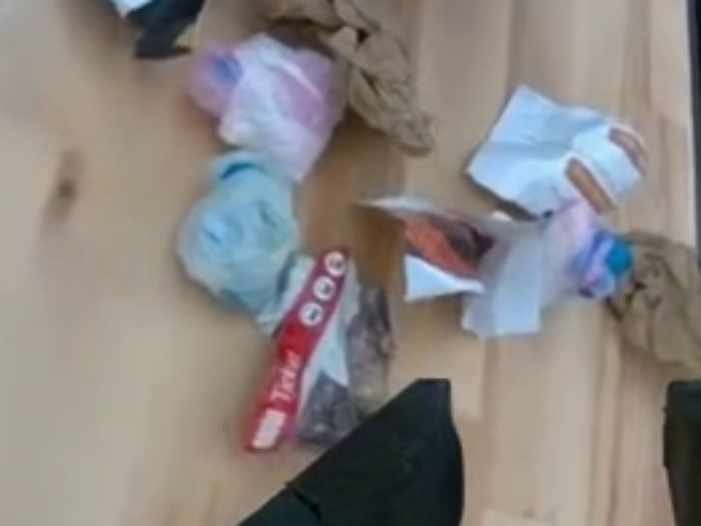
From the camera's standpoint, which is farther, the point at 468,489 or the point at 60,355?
the point at 468,489

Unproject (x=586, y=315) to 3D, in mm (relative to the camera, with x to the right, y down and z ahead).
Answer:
(112, 25, 402)

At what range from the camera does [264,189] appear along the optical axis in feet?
0.982

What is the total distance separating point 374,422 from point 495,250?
0.254 m

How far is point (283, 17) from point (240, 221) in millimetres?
98

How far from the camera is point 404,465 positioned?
0.078 meters

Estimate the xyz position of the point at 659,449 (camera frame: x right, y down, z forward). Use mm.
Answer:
(149, 90, 401)

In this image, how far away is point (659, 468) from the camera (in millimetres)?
397

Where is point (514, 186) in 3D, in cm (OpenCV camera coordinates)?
(7.4, -3.4, 38.6)

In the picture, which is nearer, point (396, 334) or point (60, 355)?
point (60, 355)

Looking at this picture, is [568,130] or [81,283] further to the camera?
[568,130]

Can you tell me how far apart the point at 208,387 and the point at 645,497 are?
214 mm

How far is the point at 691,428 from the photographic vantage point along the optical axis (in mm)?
88

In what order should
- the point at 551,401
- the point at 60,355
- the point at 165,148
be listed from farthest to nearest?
the point at 551,401
the point at 165,148
the point at 60,355

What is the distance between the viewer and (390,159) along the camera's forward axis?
1.208ft

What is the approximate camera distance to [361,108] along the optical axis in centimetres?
31.3

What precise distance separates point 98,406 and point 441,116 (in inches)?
7.72

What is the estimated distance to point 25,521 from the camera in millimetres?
261

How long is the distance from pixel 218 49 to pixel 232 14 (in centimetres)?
1.7

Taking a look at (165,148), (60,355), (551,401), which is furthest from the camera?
(551,401)

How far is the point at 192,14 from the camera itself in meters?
0.305

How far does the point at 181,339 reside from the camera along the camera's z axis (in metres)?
0.300

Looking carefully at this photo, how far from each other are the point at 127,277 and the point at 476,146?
17.4cm
